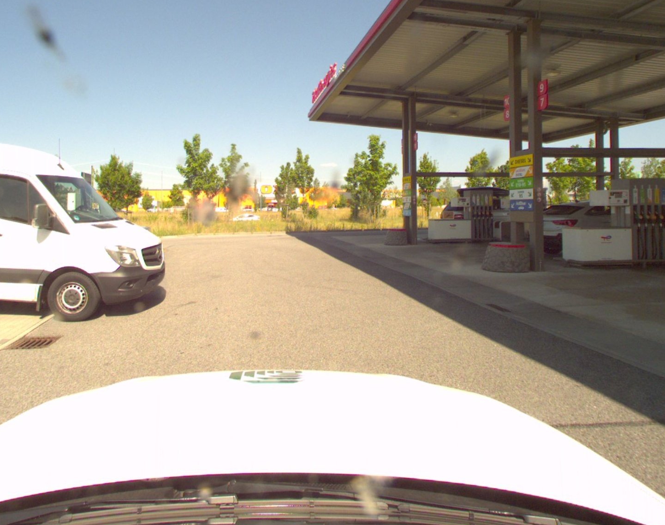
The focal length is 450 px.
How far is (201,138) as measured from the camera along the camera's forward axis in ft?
95.6

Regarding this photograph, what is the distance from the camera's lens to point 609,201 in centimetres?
1123

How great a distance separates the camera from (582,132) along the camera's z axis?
22242 mm

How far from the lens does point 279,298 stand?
25.3 feet

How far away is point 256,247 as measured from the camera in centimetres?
1688

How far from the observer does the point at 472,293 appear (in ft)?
27.4

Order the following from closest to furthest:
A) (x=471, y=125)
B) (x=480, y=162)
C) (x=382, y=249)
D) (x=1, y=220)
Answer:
(x=1, y=220) → (x=382, y=249) → (x=471, y=125) → (x=480, y=162)

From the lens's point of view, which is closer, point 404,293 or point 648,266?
point 404,293

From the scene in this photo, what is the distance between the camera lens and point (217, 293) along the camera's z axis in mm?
7908

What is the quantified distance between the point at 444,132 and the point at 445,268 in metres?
14.0

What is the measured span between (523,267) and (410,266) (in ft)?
8.00

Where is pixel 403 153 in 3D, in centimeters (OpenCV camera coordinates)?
(271, -426, 1793)

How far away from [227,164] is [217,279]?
2530cm

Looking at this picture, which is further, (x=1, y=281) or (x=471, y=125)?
(x=471, y=125)

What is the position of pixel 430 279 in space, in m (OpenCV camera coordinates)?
(1.91, 0.29, 9.70)

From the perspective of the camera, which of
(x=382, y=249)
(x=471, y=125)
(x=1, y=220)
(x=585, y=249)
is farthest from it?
(x=471, y=125)

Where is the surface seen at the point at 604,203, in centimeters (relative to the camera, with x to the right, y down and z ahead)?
(611, -141, 1135)

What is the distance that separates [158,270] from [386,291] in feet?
13.0

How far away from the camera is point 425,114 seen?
20.8m

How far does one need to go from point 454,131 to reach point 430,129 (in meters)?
1.21

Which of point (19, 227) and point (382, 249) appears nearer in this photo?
point (19, 227)

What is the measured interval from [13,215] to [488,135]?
74.1 ft

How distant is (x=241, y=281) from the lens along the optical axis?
29.7 ft
